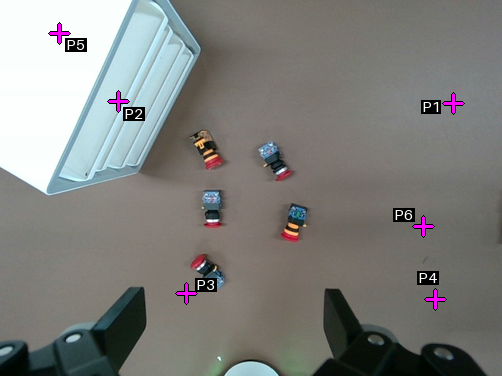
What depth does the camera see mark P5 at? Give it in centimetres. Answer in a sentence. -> Mark P5 sits 33.8 centimeters from the camera.
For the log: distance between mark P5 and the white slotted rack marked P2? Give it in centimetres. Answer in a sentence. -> A string stretched from mark P5 to the white slotted rack marked P2 would measure 9.8 centimeters.
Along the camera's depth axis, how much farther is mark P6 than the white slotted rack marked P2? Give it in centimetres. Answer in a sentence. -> In this image, mark P6 is behind the white slotted rack marked P2 by roughly 24.1 centimeters.
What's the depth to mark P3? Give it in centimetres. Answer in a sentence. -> Seen from the camera, mark P3 lies at a depth of 69.6 centimeters.
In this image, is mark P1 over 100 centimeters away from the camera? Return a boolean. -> False
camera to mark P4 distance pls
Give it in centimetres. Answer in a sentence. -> From the lens, mark P4 is about 67.9 centimeters away.
